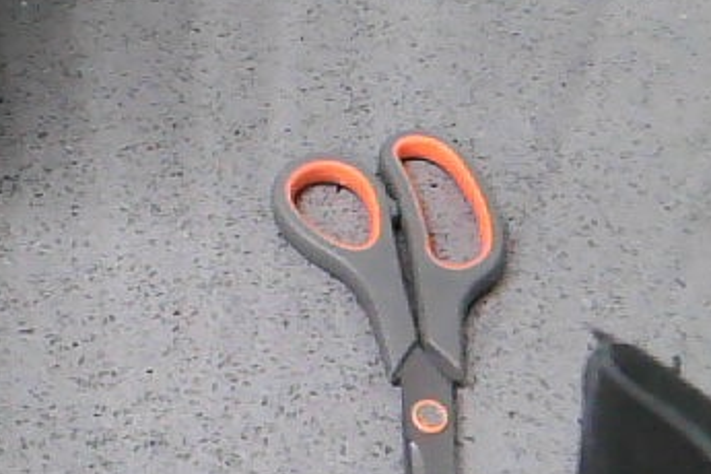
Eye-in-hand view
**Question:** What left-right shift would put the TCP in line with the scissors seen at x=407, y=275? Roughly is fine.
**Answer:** 5 centimetres to the right, approximately.

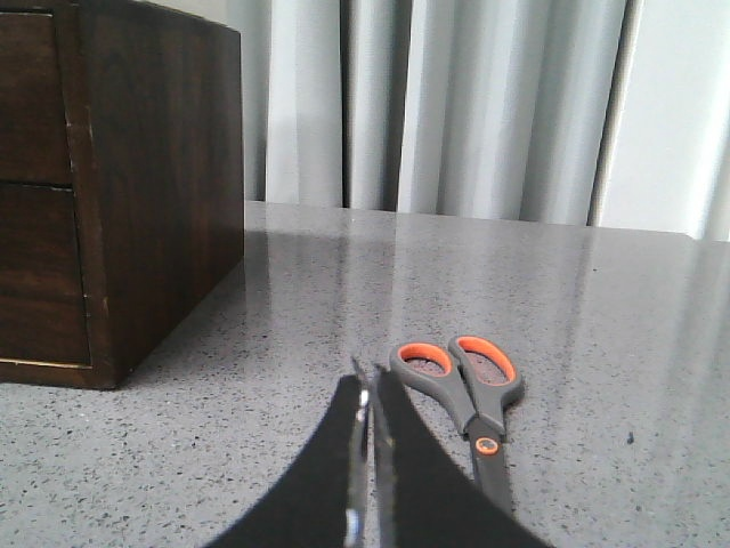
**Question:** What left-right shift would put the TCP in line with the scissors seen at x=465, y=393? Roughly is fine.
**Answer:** 6 centimetres to the right, approximately.

